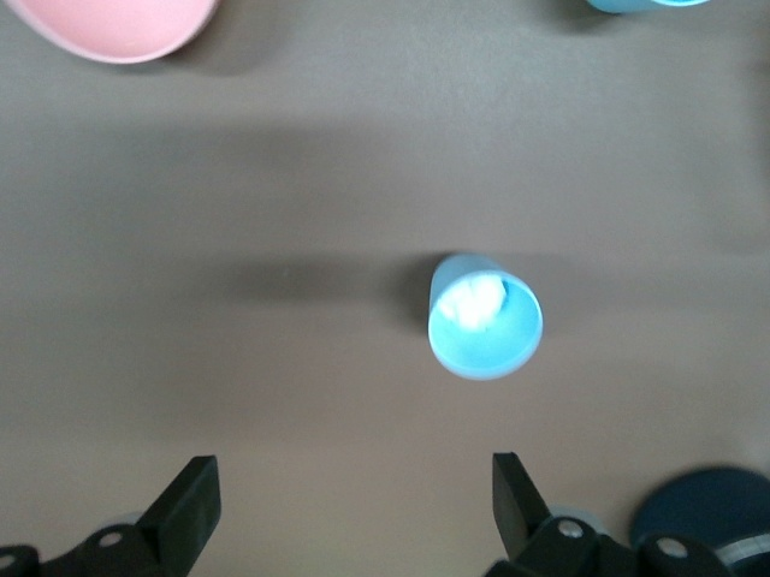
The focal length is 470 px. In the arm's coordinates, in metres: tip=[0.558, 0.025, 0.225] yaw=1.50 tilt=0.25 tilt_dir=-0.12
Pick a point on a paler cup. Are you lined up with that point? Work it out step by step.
Paler cup: at (484, 315)
Where the gripper would land: (374, 263)
Error right in the picture ≈ 0.086 m
Error up in the picture ≈ -0.038 m
Picture right, in the arm's axes = (cos(yaw), sin(yaw)) = (cos(1.50), sin(1.50)) = (0.071, 0.997)
Picture up, in the arm's axes = (-sin(yaw), cos(yaw)) = (-0.997, 0.071)
Move = error right * picture right + error up * picture up = 0.086 * (0.071, 0.997) + (-0.038) * (-0.997, 0.071) = (0.044, 0.083) m
Goal = tip + move = (0.558, 0.025) + (0.044, 0.083) = (0.602, 0.108) m
Distance to move = sqrt(0.044^2 + 0.083^2) = 0.094 m
Lined up (within 0.02 m)? 0.094 >= 0.02, so no
